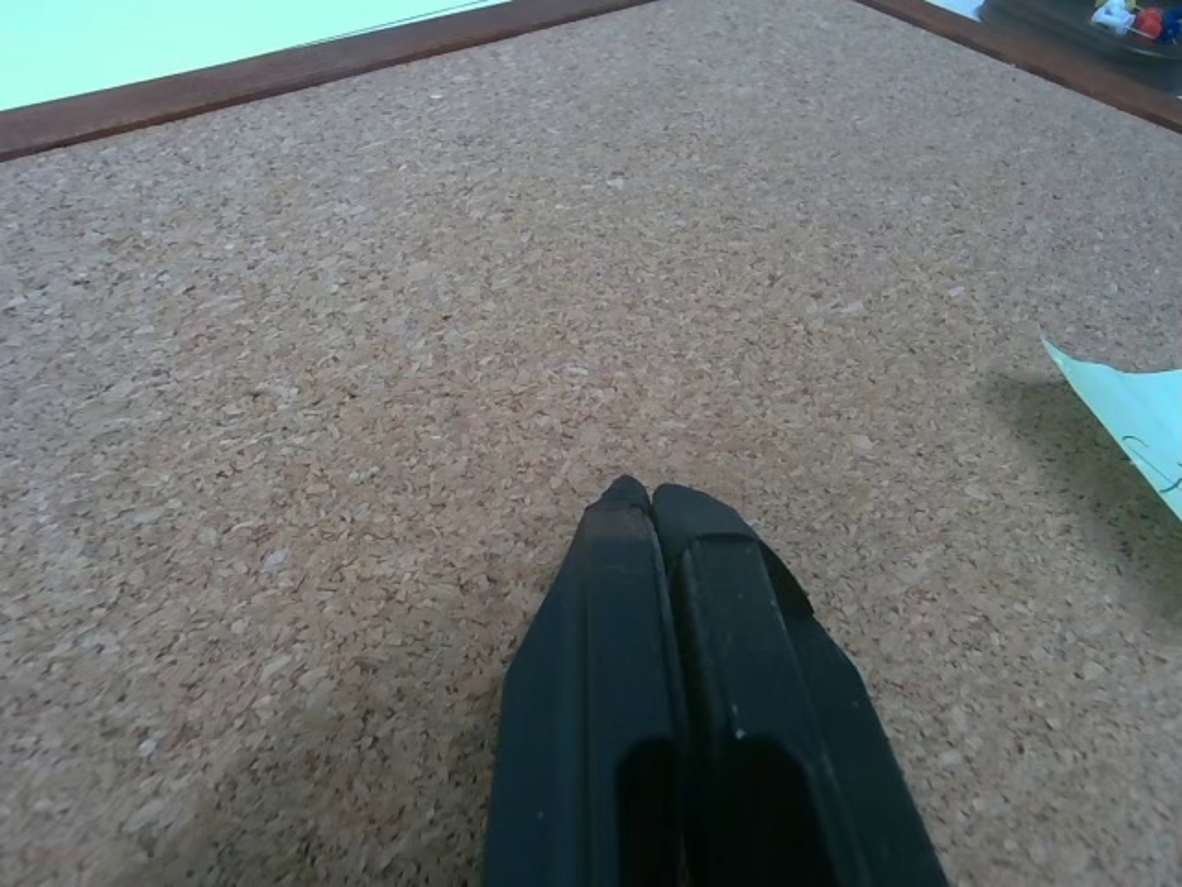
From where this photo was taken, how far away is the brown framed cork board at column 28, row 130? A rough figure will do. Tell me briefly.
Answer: Estimated at 15 centimetres.
